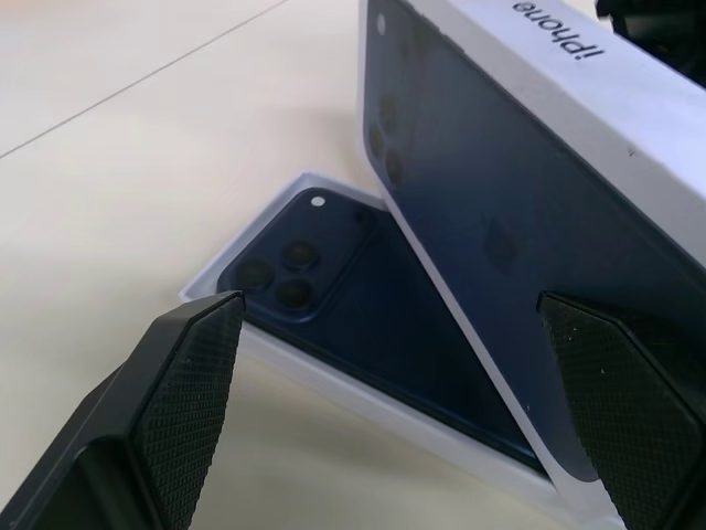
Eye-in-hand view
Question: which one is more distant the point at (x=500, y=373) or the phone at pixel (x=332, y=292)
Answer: The phone at pixel (x=332, y=292)

